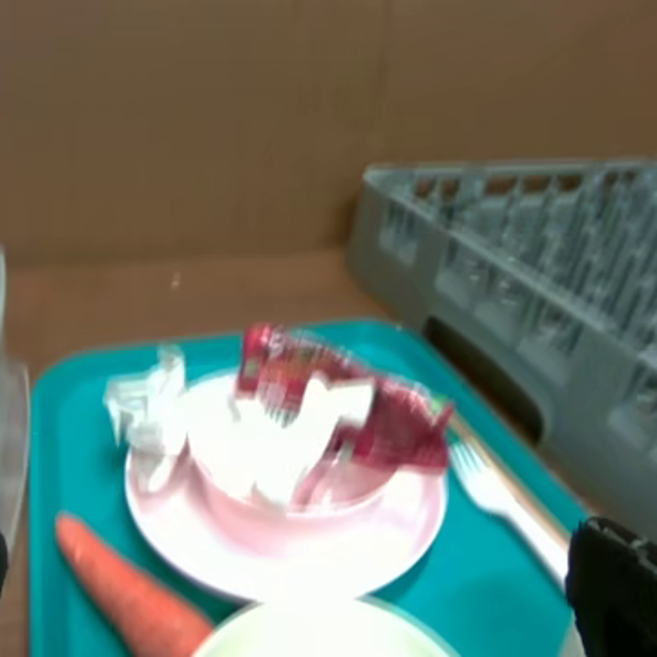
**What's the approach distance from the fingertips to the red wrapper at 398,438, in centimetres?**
18.5 centimetres from the fingertips.

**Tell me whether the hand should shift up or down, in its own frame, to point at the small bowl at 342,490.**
Go down.

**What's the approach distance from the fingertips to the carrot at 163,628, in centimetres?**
10.0 centimetres from the fingertips.

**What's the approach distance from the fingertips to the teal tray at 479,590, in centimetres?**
15.0 centimetres from the fingertips.

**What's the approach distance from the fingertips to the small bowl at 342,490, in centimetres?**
17.6 centimetres from the fingertips.

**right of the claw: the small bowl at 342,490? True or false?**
True.

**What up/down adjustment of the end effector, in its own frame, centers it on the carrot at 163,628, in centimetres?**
The gripper should go 15.4 centimetres down.

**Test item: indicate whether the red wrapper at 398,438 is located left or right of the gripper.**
The answer is right.

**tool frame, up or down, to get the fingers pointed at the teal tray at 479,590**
The gripper should go down.

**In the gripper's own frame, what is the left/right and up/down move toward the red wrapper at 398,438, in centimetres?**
Shift 5.9 centimetres right and 11.7 centimetres down.

